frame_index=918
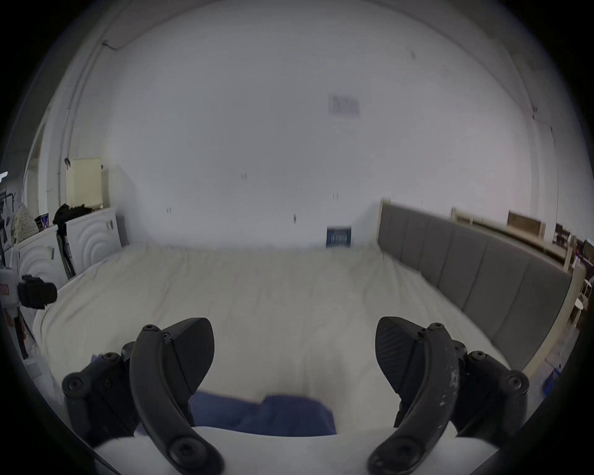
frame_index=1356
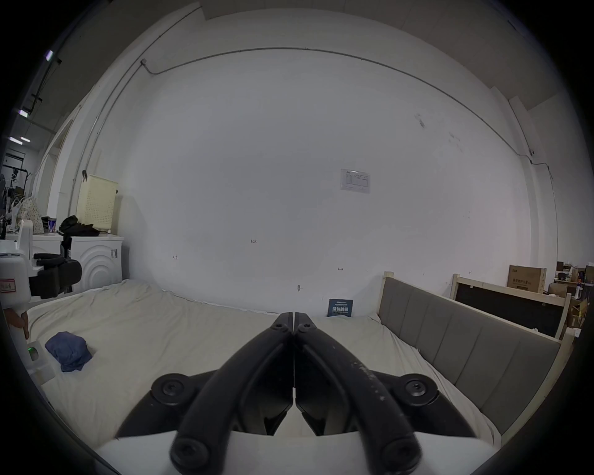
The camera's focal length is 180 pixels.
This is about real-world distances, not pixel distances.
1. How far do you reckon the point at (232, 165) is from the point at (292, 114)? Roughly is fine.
about 64 centimetres
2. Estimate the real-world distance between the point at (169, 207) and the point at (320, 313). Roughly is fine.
about 144 centimetres
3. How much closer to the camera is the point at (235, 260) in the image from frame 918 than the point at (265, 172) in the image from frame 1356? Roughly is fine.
25 centimetres
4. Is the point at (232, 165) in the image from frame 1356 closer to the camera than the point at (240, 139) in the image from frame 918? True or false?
false
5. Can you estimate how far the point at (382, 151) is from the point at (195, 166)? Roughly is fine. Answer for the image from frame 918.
about 133 centimetres
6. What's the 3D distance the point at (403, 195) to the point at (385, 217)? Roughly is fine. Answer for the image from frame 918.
about 34 centimetres
